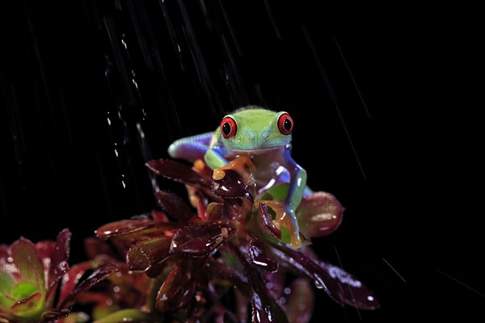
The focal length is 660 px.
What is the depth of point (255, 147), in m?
0.20
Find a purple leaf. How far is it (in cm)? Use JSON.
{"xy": [329, 278], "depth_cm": 19.5}
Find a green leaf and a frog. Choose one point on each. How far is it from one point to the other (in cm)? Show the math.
Green leaf: pixel (28, 262), depth ≈ 20.8 cm
Frog: pixel (263, 156), depth ≈ 20.9 cm
Gap in the image plane ≈ 8.2 cm
Depth gap = 20.9 - 20.8 = 0.1 cm
Distance = √(gap in the image plane² + depth gap²) = √(8.2² + 0.1²) = 8.2 cm
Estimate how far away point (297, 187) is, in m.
0.20
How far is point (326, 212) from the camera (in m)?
0.21
